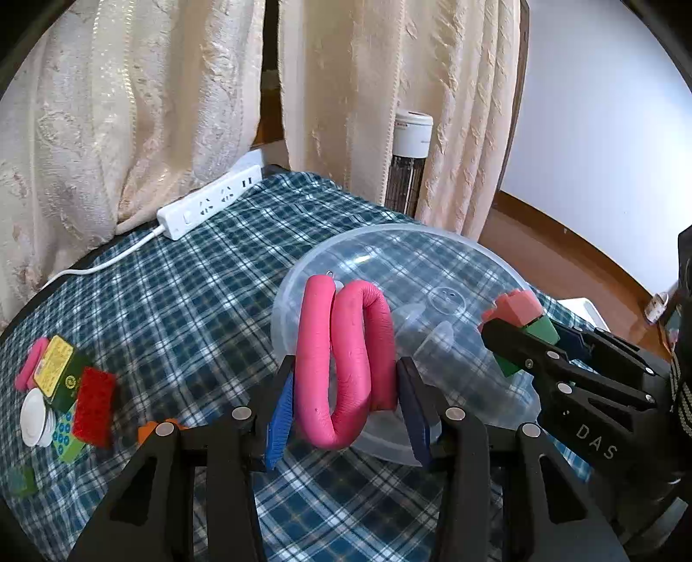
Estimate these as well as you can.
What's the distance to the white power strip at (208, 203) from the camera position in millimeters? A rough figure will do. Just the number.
328
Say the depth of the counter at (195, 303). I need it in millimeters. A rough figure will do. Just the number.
227
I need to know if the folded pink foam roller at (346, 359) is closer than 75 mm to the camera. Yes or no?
No
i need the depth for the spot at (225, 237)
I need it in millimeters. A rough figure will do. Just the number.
305
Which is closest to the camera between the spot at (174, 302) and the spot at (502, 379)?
spot at (502, 379)
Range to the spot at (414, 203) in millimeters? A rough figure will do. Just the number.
654
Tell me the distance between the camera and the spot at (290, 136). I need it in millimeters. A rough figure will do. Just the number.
433
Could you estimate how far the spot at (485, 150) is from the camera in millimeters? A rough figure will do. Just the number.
994
